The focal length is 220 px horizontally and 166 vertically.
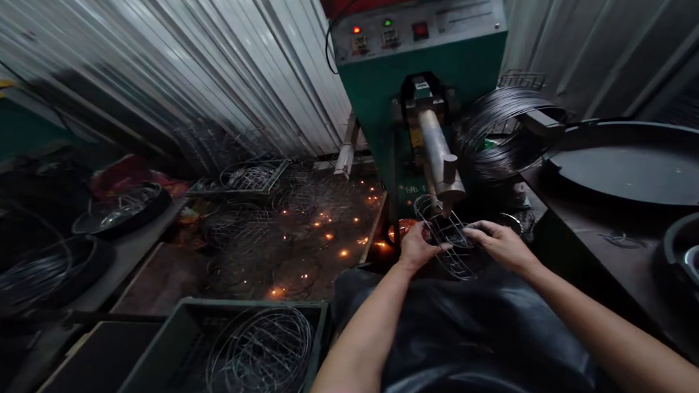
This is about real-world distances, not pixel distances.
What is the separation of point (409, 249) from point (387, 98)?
0.464 m

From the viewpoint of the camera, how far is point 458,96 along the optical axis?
1.543 feet

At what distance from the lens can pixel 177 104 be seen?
1360 millimetres

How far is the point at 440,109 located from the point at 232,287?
4.737 ft

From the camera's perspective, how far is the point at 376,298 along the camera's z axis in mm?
383

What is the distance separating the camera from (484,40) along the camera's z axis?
0.390 meters

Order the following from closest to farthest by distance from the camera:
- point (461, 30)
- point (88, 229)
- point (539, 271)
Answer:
point (539, 271), point (461, 30), point (88, 229)

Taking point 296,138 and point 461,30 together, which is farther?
point 296,138

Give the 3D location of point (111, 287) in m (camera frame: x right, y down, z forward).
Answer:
(-0.967, 0.485, 1.077)

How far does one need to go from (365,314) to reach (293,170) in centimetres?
130.5

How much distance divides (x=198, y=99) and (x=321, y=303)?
1501 mm

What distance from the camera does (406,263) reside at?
0.430m

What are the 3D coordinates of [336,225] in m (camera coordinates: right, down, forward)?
(-0.068, 0.224, 1.347)

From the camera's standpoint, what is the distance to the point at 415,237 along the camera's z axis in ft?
1.528

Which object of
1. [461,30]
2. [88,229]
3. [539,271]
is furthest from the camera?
[88,229]

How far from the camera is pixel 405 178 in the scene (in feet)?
2.613

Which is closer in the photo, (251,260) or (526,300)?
(526,300)

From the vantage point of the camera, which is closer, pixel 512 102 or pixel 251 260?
pixel 512 102

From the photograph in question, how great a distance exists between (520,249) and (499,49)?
1.701 ft

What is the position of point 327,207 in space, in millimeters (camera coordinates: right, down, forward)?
(-127, 86, 1396)

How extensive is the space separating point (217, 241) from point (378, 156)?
115.2 centimetres

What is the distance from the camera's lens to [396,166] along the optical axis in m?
0.695

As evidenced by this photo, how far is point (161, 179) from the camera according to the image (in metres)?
1.685
